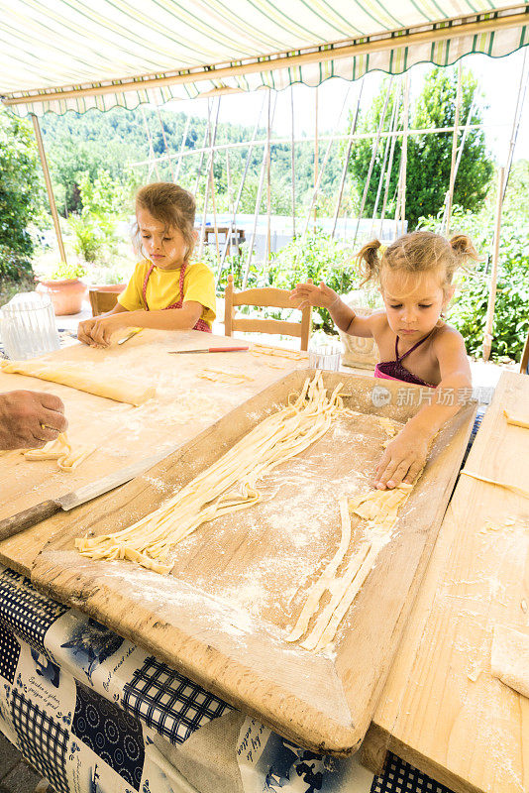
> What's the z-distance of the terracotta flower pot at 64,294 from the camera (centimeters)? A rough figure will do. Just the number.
369
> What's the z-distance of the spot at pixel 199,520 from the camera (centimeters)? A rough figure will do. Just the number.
79
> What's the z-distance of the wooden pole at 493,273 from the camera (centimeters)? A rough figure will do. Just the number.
263
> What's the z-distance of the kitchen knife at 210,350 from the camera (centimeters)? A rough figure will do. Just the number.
134
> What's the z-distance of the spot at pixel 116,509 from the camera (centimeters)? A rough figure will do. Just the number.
75
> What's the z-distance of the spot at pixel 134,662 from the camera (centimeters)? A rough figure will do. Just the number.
61
